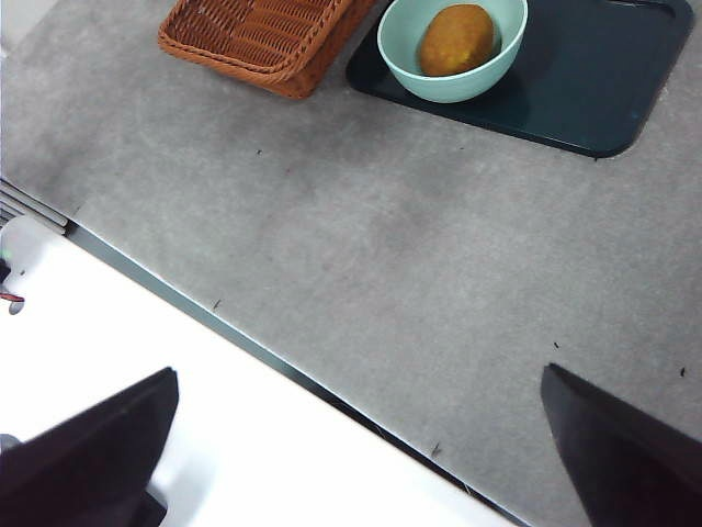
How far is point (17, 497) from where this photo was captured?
7.3 centimetres

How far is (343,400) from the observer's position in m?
0.362

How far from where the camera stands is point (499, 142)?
1.348 feet

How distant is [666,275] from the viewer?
1.086 feet

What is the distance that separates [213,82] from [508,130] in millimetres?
325

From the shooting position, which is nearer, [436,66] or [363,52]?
[436,66]

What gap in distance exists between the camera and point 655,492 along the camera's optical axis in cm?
8.2

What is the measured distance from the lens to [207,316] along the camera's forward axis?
429 mm

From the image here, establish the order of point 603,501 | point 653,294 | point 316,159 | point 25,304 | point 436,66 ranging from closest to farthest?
point 603,501 → point 653,294 → point 436,66 → point 316,159 → point 25,304

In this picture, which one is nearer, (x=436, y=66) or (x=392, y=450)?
(x=392, y=450)

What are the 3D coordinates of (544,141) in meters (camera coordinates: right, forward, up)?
(0.147, 0.395, 0.096)

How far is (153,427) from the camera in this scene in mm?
110

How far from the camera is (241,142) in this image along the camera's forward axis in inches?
19.50

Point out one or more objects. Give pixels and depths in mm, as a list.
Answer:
- yellow-brown fruit (455, 41): 405 mm
- desk (362, 253): 405 mm

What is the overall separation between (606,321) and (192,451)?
31.3 cm

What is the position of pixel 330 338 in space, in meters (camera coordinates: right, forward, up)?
(-0.022, 0.383, -0.059)

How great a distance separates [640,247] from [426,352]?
6.48 inches

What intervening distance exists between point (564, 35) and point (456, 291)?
0.821 feet
